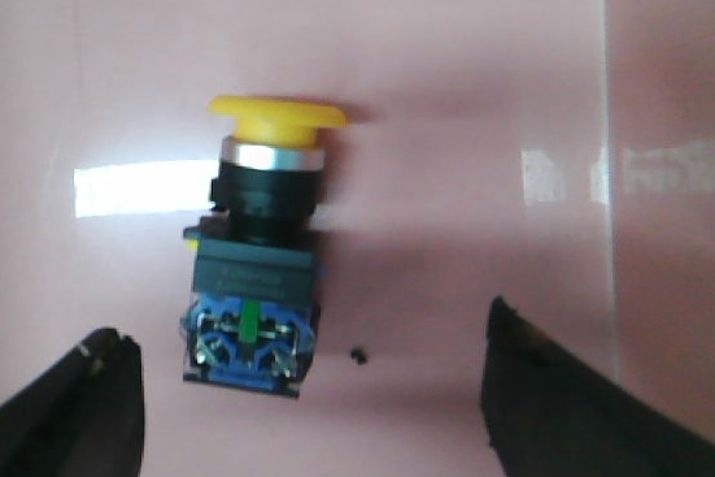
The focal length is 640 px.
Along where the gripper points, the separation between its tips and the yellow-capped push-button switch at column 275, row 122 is 6.3 centimeters.
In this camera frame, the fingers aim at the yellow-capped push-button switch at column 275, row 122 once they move up.
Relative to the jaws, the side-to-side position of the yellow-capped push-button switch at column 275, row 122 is 0.9 centimeters to the left.
